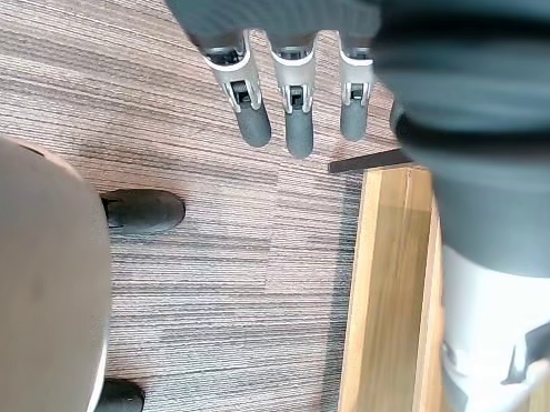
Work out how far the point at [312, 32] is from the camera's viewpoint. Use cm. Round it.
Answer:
9 centimeters.
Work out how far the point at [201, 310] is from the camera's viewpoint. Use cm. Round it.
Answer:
58 centimeters.
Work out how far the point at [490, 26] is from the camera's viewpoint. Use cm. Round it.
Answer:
4 centimeters.
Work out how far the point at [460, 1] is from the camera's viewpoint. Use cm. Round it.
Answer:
4 centimeters.
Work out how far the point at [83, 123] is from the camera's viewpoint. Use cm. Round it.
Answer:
50 centimeters.
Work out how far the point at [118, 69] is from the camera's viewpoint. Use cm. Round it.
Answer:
51 centimeters.
